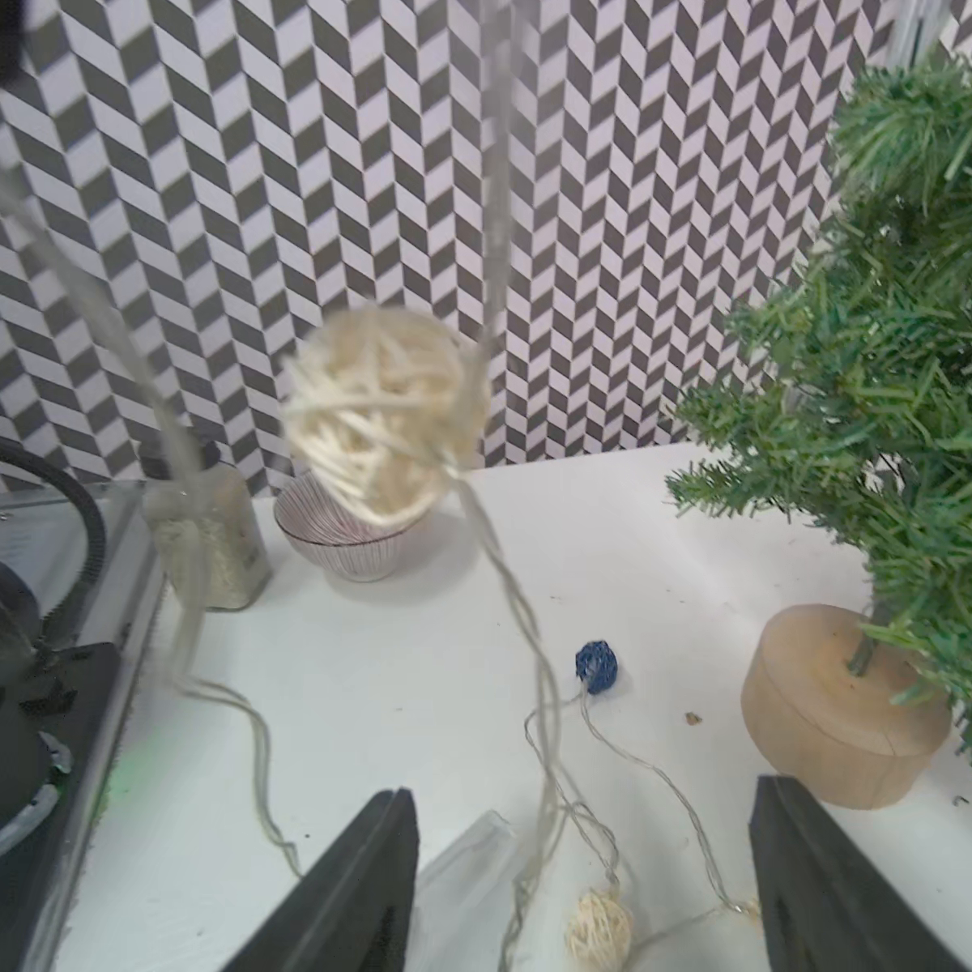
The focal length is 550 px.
how much do we shift the wrist sideways to center the fingers on the jar at (213, 530)
In centimetres, please. A rough figure will do.
=> left by 20
tcp to the jar at (213, 530) along the approach axis, how far
In centimetres, please. A rough figure will do.
=> 24
